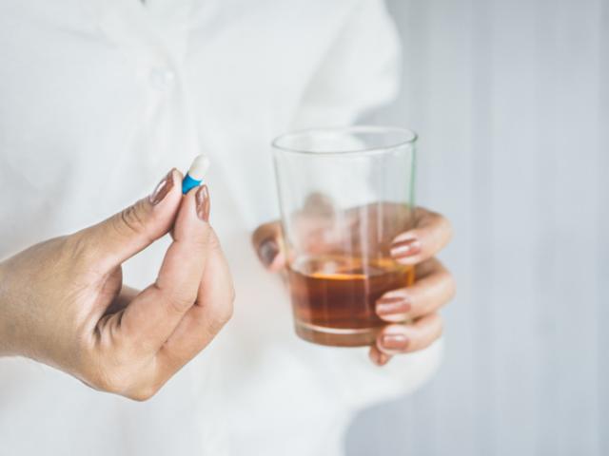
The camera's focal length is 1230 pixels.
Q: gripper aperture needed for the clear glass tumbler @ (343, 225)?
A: 61 mm
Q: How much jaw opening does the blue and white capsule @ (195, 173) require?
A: 6 mm
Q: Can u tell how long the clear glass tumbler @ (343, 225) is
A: 108 mm
